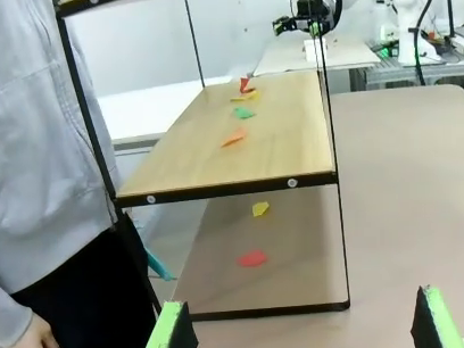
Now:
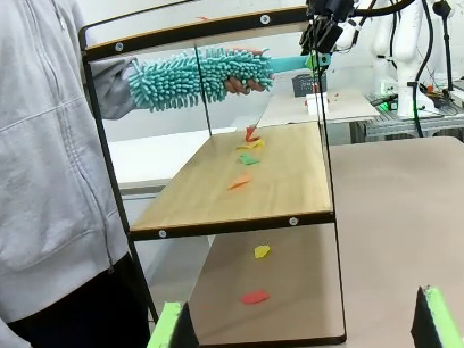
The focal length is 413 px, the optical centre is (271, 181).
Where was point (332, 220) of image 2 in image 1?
[334, 180]
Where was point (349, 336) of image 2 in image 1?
[353, 301]
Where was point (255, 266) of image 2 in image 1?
[253, 225]
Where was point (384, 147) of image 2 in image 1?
[386, 96]
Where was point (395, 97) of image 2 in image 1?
[395, 43]
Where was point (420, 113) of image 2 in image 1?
[421, 59]
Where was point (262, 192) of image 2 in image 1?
[258, 150]
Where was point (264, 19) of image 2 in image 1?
out of view
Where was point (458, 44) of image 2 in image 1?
out of view
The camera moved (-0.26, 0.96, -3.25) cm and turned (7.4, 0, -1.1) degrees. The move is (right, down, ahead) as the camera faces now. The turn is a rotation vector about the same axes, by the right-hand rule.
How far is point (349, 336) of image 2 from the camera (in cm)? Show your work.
Same point in image 1: (353, 301)
Lens distortion: too large to triangulate
Depth by eye ≈ 43.0 cm
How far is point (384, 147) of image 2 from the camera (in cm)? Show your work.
Same point in image 1: (386, 96)
Lens distortion: too large to triangulate
Depth by eye ≈ 108.9 cm
